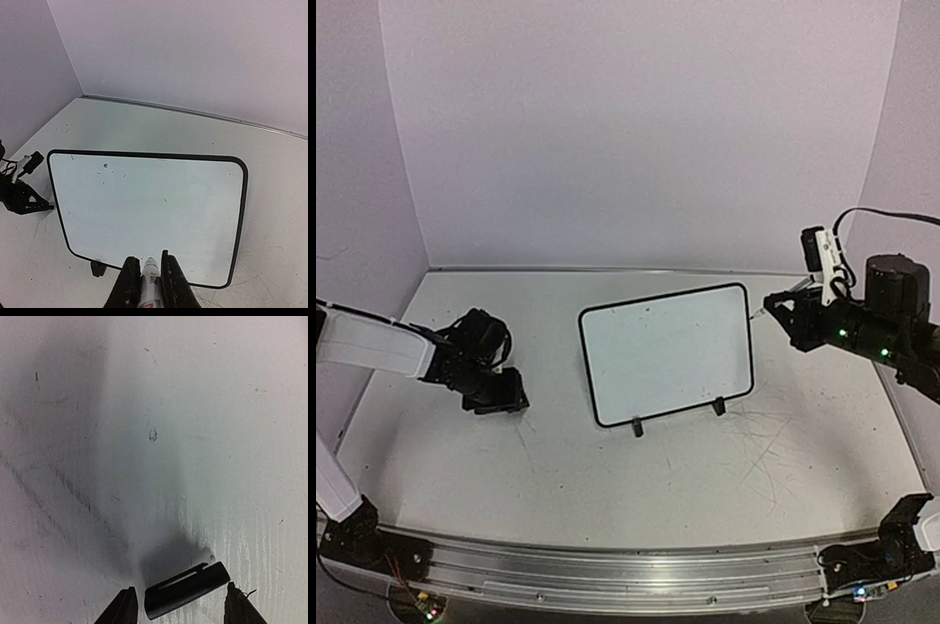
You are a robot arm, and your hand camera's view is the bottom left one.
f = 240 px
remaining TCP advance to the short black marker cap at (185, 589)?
5 millimetres
